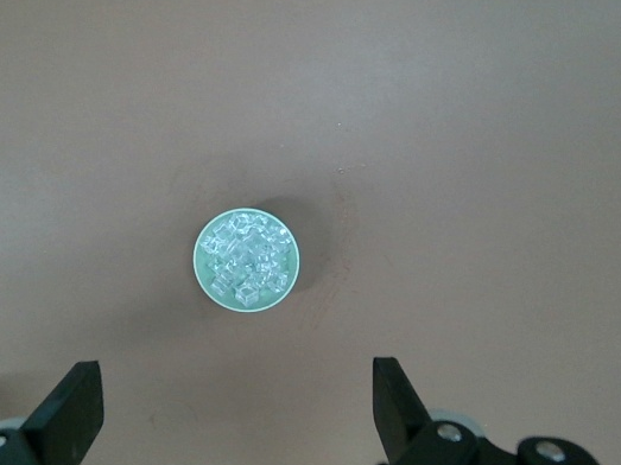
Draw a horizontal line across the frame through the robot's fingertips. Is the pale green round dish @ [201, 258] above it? yes
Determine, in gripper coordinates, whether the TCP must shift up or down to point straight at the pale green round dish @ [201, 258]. down
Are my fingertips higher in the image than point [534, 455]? yes
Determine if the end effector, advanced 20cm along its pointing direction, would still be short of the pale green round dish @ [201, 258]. yes
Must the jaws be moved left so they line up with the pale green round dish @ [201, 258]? yes
